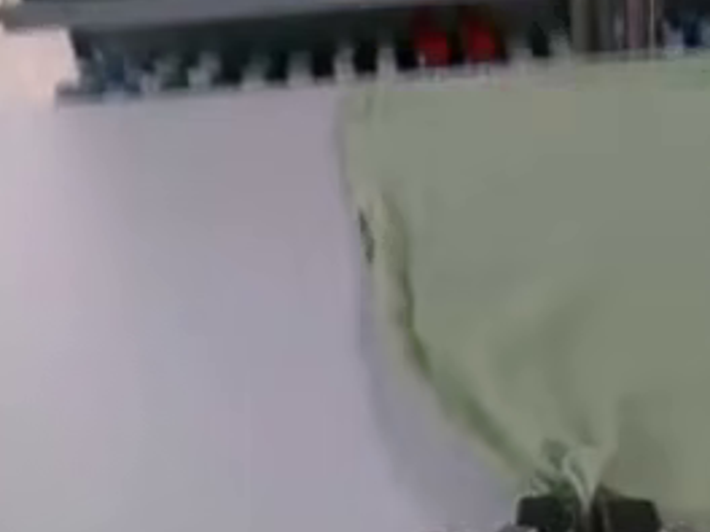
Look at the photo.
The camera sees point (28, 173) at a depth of 0.57 m.
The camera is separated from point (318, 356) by 0.36 m.
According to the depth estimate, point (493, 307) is 0.36 m from the camera.
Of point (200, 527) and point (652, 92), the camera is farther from point (652, 92).
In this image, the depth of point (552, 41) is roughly 1.51 m.
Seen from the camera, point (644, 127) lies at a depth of 0.51 m.
